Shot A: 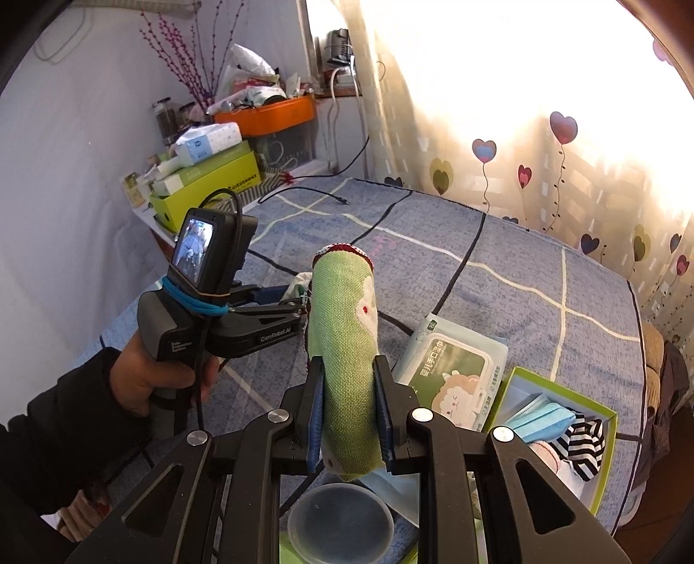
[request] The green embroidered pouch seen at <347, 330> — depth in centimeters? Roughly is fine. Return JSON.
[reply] {"value_cm": 11}
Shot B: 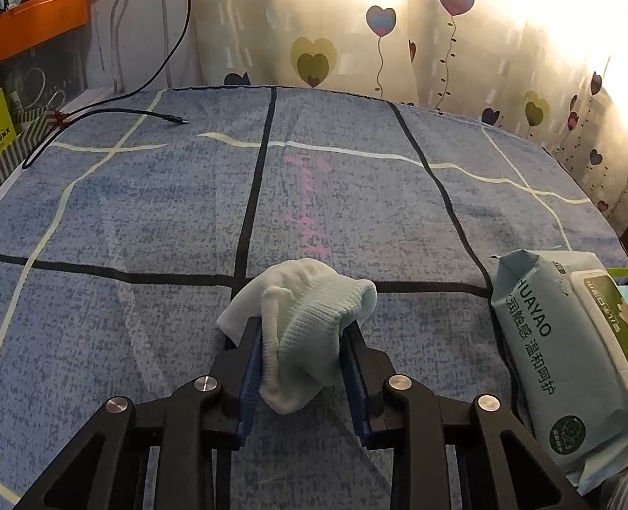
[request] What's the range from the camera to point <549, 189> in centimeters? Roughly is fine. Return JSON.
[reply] {"value_cm": 32}
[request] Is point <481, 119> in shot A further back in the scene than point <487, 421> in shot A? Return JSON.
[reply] {"value": true}
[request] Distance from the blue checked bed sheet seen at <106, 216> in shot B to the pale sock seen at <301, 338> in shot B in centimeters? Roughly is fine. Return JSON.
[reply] {"value_cm": 18}
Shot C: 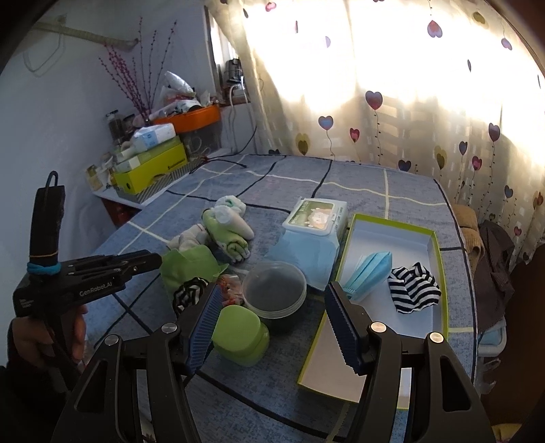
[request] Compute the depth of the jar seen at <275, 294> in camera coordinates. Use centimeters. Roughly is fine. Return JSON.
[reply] {"value_cm": 21}
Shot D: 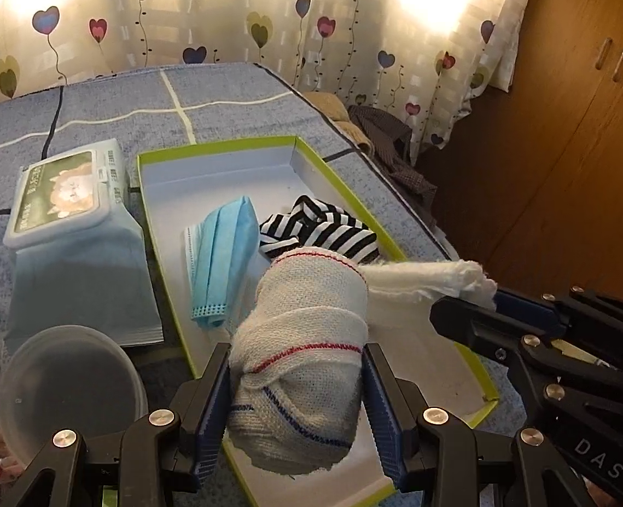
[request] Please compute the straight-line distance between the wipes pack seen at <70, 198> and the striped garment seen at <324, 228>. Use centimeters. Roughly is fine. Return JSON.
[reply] {"value_cm": 16}
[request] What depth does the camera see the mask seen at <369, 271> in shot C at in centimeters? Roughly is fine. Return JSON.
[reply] {"value_cm": 23}
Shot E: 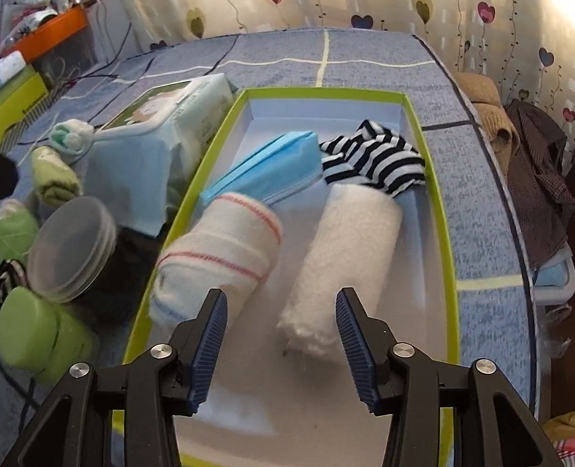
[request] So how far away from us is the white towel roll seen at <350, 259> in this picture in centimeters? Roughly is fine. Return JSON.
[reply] {"value_cm": 15}
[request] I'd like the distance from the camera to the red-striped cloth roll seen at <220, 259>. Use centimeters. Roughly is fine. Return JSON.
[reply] {"value_cm": 13}
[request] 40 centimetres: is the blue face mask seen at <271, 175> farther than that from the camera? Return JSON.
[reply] {"value": false}
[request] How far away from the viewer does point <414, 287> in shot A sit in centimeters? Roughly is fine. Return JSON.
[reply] {"value_cm": 33}
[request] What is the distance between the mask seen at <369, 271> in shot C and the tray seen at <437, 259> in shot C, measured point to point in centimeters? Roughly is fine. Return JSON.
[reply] {"value_cm": 13}
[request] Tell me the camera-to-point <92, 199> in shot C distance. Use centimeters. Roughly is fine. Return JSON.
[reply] {"value_cm": 88}
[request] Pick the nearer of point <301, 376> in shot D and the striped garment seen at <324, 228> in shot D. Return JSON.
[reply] {"value": "point <301, 376> in shot D"}
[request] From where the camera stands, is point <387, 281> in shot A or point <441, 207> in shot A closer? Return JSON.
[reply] {"value": "point <387, 281> in shot A"}
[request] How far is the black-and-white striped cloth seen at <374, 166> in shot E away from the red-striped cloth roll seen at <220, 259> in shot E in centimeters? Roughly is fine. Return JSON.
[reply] {"value_cm": 11}
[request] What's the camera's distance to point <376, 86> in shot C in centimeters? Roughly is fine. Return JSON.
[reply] {"value_cm": 47}
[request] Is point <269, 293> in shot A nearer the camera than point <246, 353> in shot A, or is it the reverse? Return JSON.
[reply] {"value": "point <246, 353> in shot A"}
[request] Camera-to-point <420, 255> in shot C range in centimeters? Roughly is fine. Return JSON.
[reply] {"value_cm": 29}
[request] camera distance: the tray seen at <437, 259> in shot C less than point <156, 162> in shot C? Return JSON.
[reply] {"value": true}
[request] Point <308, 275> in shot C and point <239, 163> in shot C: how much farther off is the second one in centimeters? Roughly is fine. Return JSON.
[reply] {"value_cm": 43}
